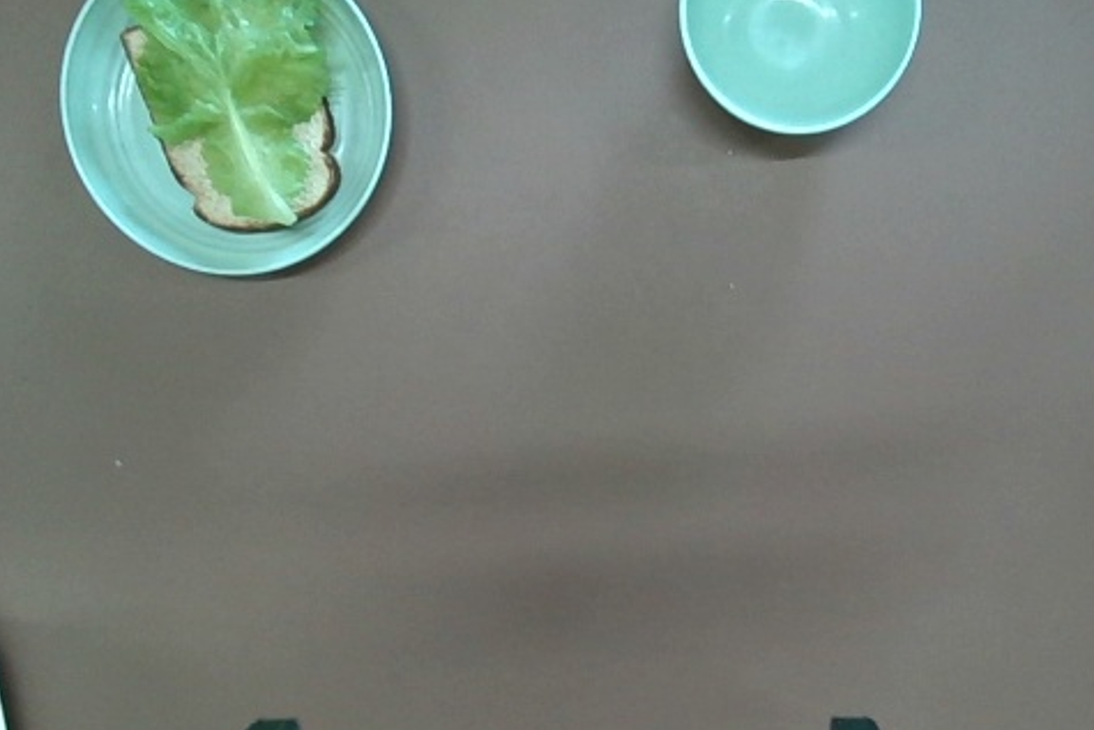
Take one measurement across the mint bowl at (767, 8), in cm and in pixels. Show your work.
Actual size ≈ 13.7 cm
Endpoints: (680, 8), (920, 8)
Size in the image = 920 − 680 = 240 px
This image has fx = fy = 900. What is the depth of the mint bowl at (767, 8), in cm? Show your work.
Depth = focal length × actual size ÷ size in the image = 900 × 13.7 ÷ 240 = 51.4 cm
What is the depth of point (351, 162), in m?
0.55
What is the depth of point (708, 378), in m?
0.57
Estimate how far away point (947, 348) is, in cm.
57.0
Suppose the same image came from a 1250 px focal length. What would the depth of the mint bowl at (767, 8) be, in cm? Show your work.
Depth = focal length × actual size ÷ size in the image = 1250 × 13.7 ÷ 240 = 71.4 cm
